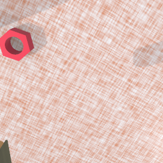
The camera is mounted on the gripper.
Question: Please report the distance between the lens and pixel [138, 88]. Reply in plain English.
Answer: Close to 235 millimeters.

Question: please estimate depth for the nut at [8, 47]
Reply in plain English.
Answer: 223 millimeters.

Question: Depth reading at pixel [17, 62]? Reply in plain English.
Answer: Pixel [17, 62] sits about 235 millimeters away.

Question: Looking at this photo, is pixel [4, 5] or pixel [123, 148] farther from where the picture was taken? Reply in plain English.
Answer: Pixel [123, 148].

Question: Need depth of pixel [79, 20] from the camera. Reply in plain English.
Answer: Somewhere near 215 millimeters.

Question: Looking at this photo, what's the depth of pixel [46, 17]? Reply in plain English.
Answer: Roughly 216 millimeters from the viewpoint.

